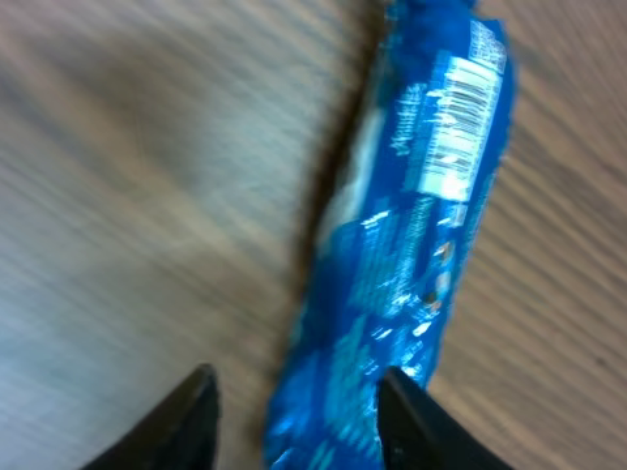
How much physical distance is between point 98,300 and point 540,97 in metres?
0.18

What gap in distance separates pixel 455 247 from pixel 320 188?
0.05 m

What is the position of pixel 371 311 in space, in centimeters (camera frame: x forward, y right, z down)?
(12.5, 1.7, 2.2)

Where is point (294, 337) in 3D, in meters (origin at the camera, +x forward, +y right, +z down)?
(0.144, -0.007, 0.035)

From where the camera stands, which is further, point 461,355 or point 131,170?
point 461,355

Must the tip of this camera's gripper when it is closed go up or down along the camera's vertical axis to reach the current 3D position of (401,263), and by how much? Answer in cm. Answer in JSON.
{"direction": "up", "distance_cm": 2.6}

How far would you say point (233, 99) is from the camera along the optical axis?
0.437ft

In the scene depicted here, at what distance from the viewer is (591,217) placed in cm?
19.3

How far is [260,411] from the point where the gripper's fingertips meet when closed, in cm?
7.4

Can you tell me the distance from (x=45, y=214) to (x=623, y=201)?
9.23 inches

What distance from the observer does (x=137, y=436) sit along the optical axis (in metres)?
0.06

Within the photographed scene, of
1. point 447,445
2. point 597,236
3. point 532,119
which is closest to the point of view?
point 447,445

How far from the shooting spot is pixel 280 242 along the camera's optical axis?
0.15 metres

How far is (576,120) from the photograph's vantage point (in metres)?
0.18

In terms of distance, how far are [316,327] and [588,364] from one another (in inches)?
6.32

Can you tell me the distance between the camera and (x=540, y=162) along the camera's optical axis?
0.582 ft

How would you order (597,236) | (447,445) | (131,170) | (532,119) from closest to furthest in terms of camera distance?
(447,445) < (131,170) < (532,119) < (597,236)

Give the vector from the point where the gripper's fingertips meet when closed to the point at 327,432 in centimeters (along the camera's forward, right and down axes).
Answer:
(3.9, 0.8, 2.8)

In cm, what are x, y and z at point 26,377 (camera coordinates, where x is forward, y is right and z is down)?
(13.0, -9.1, 4.5)

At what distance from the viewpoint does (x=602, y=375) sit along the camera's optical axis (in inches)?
8.59

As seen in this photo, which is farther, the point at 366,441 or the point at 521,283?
the point at 521,283

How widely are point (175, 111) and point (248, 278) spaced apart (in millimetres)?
60

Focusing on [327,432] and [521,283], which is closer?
[327,432]

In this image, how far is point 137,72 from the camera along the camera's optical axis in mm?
123

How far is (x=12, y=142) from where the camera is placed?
0.12 metres

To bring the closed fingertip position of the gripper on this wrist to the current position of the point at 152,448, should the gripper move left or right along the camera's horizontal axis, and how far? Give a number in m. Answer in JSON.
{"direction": "left", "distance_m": 0.019}

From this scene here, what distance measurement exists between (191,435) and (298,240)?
86 mm
